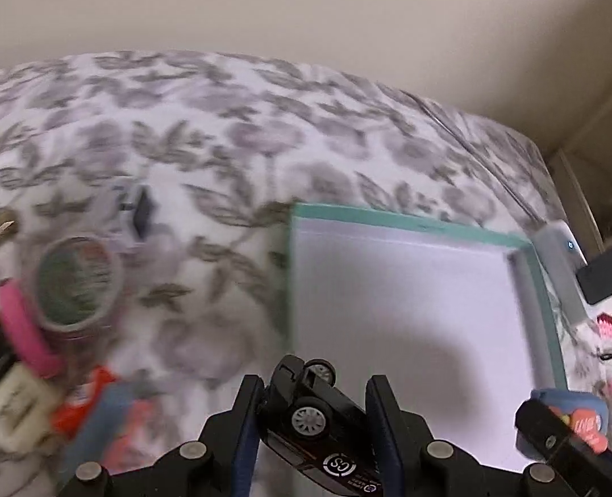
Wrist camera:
Q: Answer this for the image: the green-rimmed tray located at x=544, y=315 closer to the camera than the floral bedspread located at x=211, y=122?
A: yes
Q: Please report the distance between the lens and pixel x=67, y=225. Give it in inches. Leave out the unit.
A: 9.0
Q: Estimate how far from the lens pixel x=88, y=114 is. Give it in inches. Leave out the unit.
A: 11.5
Q: What's the camera's distance to pixel x=562, y=445 (inches)? Leave out the unit.
A: 3.9
Q: what is distance of pixel x=416, y=159 to the camera
Give it in inches. Leave out the unit.
A: 13.5
Q: Which one's nearer, pixel x=141, y=79 or pixel x=511, y=112?
A: pixel x=141, y=79
